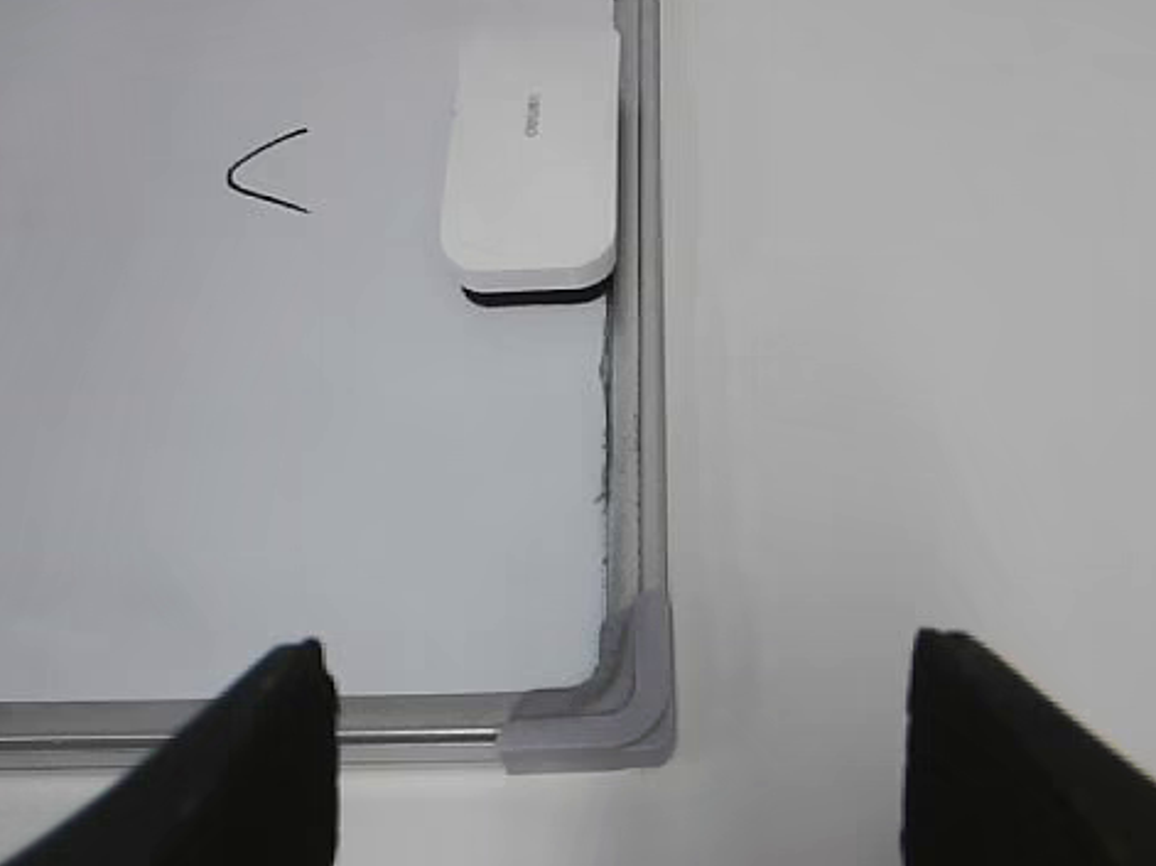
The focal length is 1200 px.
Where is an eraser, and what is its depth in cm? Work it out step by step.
Position in the image: (533, 158)
Edges: (448, 165), (617, 167)
Size in the image = sqrt((617 - 448)^2 + (167 - 165)^2) = 169 px
Physical size ≈ 6.0 cm
Distance from the camera = focal length * physical size / size in the image = 1200 * 6.0 / 169 = 42.6 cm
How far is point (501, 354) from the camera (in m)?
0.388
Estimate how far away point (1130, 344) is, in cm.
37.5
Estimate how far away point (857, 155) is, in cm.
43.5
